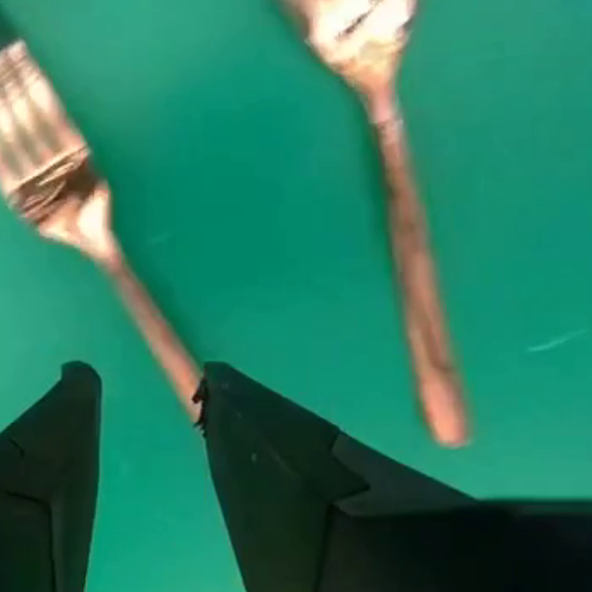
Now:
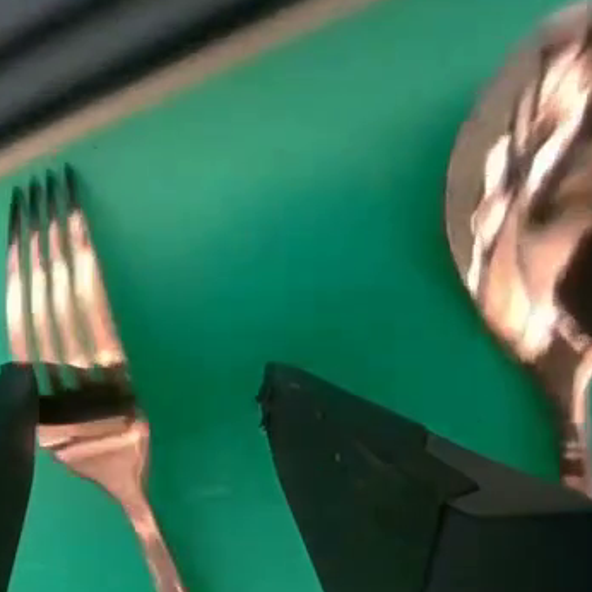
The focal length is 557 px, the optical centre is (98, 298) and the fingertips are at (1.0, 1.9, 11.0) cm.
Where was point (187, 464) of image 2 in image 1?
[142, 219]
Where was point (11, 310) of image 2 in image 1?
out of view
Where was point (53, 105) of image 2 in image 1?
out of view
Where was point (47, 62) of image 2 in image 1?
out of view
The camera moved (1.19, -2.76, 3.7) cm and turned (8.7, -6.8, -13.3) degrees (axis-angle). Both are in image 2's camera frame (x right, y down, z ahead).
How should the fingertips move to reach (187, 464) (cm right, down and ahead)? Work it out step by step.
Same point in image 1: (142, 219)
Lens distortion: small
Corrected for the turn = (142, 219) rotated by (-8.7, 6.8, 13.3) degrees = (216, 323)
Shift in y = 323 - 464 = -141 px
Pixels from centre = 323 - 298 = 25 px
Depth = (focal length * move down - pixels from centre * move ahead) / shift = (557 * (-2.76) - 25 * 3.7) / (-141) = (-1537.32 - 92.5) / (-141) = -1629.82 / (-141) = 11.6 cm
Right of the camera = (x - centre x) * depth / focal length = (187 - 98) * 11.6 / 557 = 1.9 cm
Down from the camera = (y - centre y) * depth / focal length = (464 - 298) * 11.6 / 557 = 3.5 cm
From the fingertips = (right, down, depth) - fingertips = (1.9, 3.5, 11.6) - (1.0, 1.9, 11.0) = (0.9, 1.6, 0.6) cm
Between the fingers? maybe
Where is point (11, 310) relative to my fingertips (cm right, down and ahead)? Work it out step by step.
Same point in image 1: out of view, so can't triangulate
Depth: about 11.7 cm
Right of the camera = (x - centre x) * depth / focal length = (11 - 98) * 11.7 / 557 = -1.8 cm
Down from the camera = (y - centre y) * depth / focal length = (310 - 298) * 11.7 / 557 = 0.3 cm
From the fingertips = (right, down, depth) - fingertips = (-1.8, 0.3, 11.7) - (1.0, 1.9, 11.0) = (-2.8, -1.6, 0.7) cm
Between the fingers? maybe
